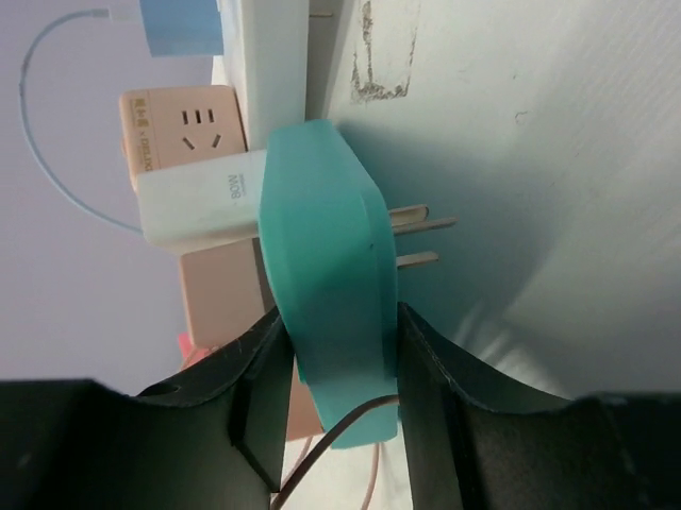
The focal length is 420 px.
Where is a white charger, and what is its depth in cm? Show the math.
Location: (203, 196)
Endpoints: (198, 161), (215, 247)
Apparent span = √((215 - 198)² + (247 - 161)²) = 88 px
Physical span ≈ 3.6 cm
Depth = focal length × physical span / apparent span = 420 × 3.6 / 88 = 17.2 cm
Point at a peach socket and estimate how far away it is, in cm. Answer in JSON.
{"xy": [182, 128], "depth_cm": 20.7}
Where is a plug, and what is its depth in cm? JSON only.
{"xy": [325, 267], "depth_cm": 10.1}
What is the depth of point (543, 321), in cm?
12.2
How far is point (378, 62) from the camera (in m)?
0.18
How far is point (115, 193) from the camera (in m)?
0.51
